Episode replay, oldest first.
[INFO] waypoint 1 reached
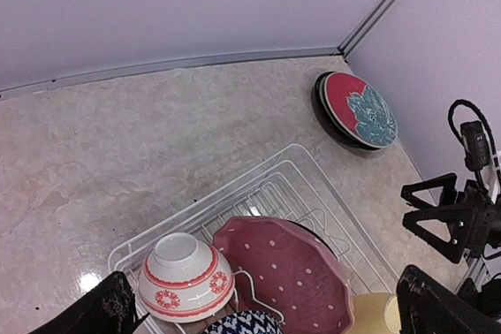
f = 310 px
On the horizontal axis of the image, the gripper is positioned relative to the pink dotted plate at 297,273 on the left.
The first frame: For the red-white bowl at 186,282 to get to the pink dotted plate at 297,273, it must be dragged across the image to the right.
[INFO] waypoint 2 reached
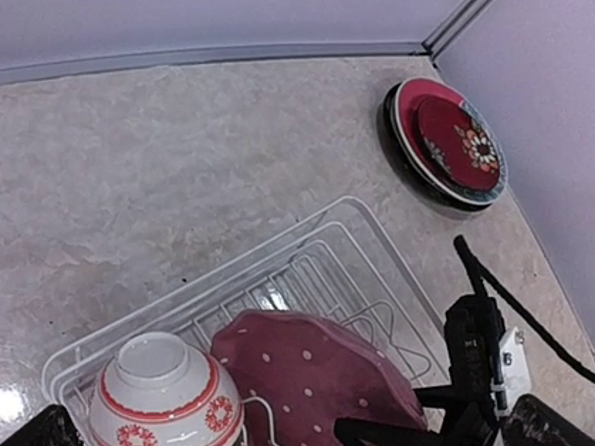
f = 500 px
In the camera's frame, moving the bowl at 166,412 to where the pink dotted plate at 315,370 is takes 3.6 in to the right, 0.8 in up and 1.2 in forward.
